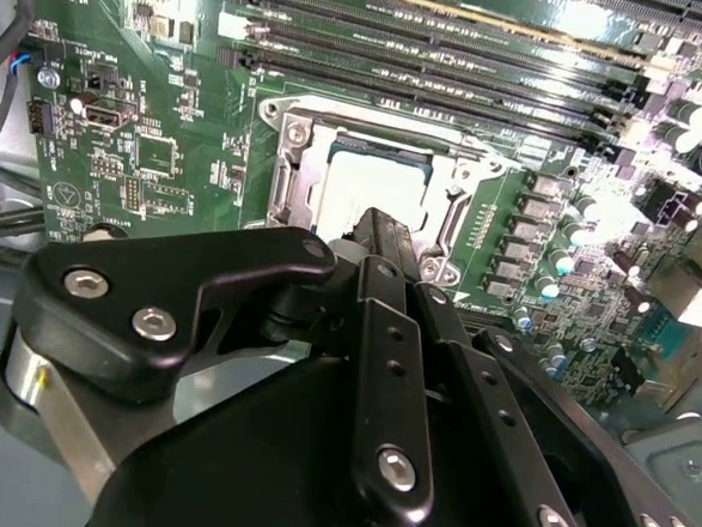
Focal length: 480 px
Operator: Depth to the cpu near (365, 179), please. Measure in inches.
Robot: Its depth is about 7.7in.
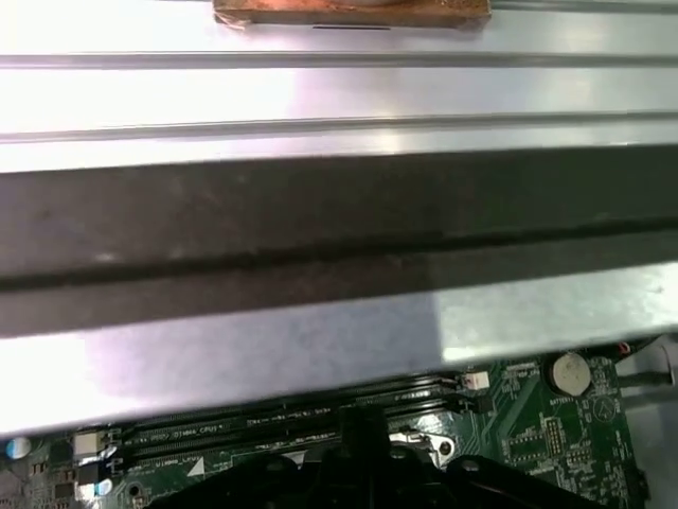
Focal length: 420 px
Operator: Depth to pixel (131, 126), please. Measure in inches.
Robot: Its depth is about 8.1in.
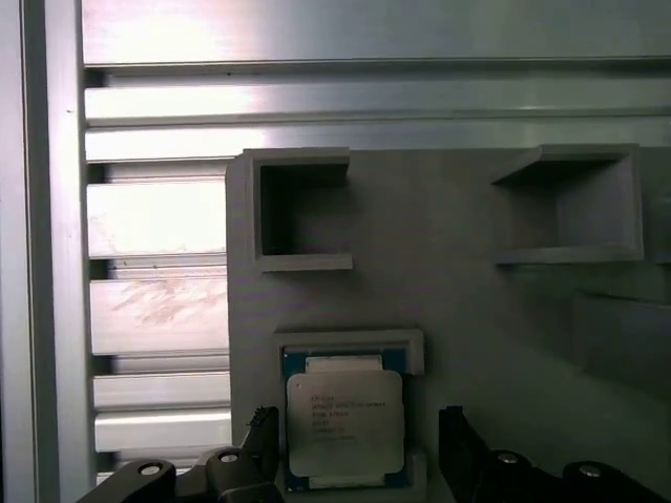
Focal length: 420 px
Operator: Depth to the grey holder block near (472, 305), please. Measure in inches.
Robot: Its depth is about 6.7in.
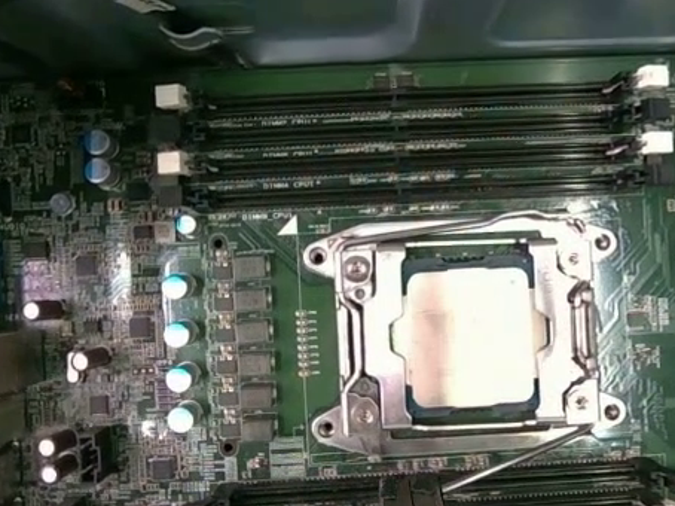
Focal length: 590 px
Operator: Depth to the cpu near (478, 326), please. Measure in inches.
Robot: Its depth is about 7.3in.
